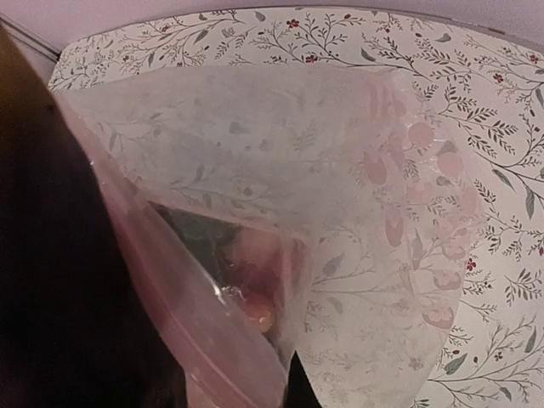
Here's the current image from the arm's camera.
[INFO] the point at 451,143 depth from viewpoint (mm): 291
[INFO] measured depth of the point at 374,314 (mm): 289
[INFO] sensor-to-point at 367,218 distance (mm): 306
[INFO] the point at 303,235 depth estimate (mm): 323
